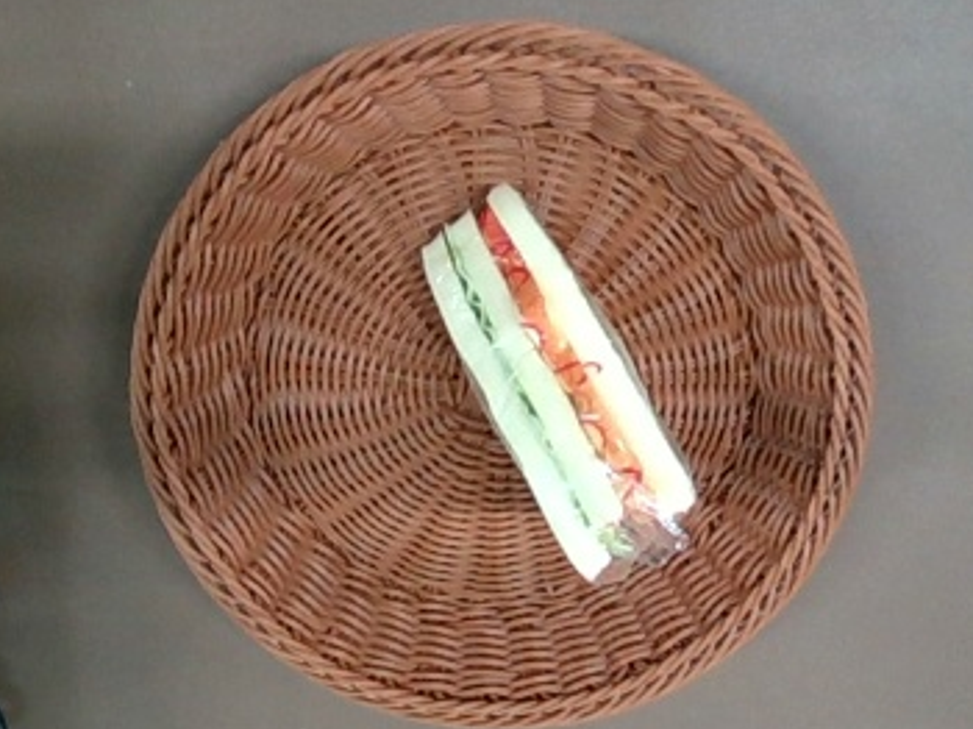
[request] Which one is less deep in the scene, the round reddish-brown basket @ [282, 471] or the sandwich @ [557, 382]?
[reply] That would be the sandwich.
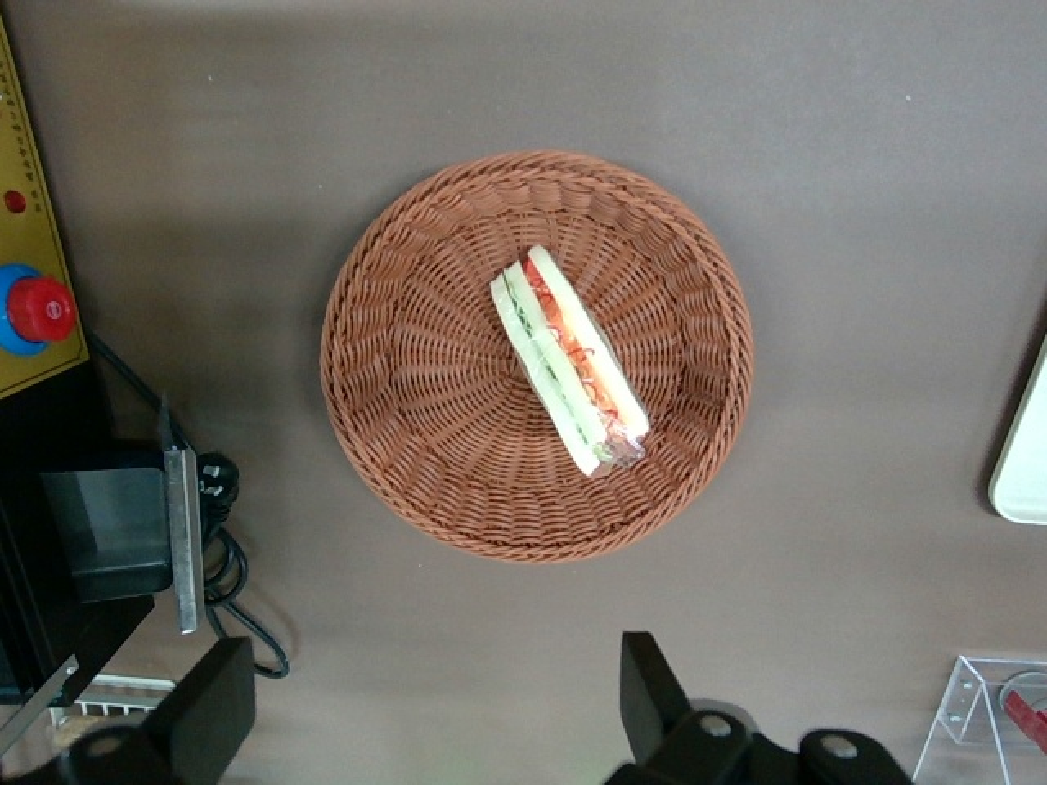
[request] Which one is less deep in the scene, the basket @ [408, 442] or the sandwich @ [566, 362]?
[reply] That would be the sandwich.
